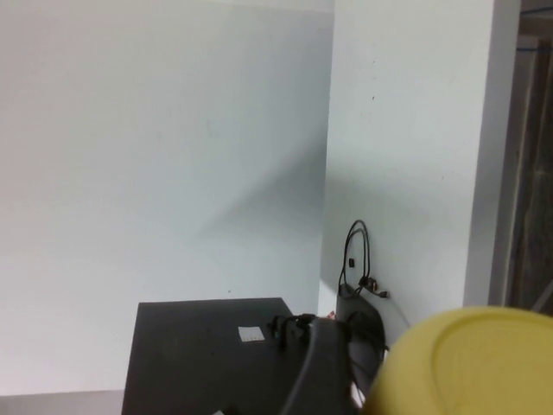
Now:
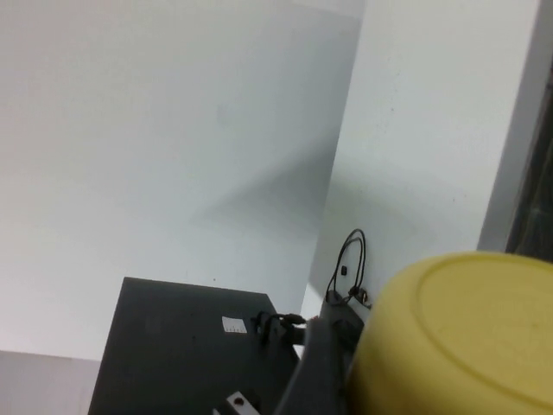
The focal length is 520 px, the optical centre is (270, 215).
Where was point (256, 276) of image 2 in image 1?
[267, 281]
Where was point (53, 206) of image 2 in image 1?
[58, 242]
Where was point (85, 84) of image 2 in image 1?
[71, 119]
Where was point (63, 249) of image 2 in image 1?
[74, 282]
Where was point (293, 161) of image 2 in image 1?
[286, 162]
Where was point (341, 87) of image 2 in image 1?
[322, 83]
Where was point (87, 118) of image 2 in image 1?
[78, 151]
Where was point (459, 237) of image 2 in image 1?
[452, 215]
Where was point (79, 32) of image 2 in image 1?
[57, 69]
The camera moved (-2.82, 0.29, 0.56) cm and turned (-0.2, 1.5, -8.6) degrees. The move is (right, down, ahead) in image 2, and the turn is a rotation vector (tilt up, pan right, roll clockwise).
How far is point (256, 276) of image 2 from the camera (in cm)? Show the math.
Match in image 1: (267, 281)
Lens distortion: small
Without the rotation = (267, 281) rotated by (0.2, -1.5, 8.6) degrees = (244, 277)
Parallax in x = 244 - 256 = -12 px
Pixels from centre = 244 - 270 = -26 px
Depth = (focal length * move right - pixels from centre * move ahead) / parallax = (520 * (-2.82) - (-26) * 0.56) / (-12) = (-1466.4 - (-14.56)) / (-12) = -1451.84 / (-12) = 121.0 cm
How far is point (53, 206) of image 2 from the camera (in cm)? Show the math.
Match in image 1: (58, 242)
Lens distortion: small
Without the rotation = (58, 242) rotated by (0.2, -1.5, 8.6) degrees = (40, 207)
Parallax in x = 40 - 53 = -13 px
Pixels from centre = 40 - 270 = -230 px
Depth = (focal length * move right - pixels from centre * move ahead) / parallax = (520 * (-2.82) - (-230) * 0.56) / (-13) = (-1466.4 - (-128.8)) / (-13) = -1337.6 / (-13) = 102.9 cm
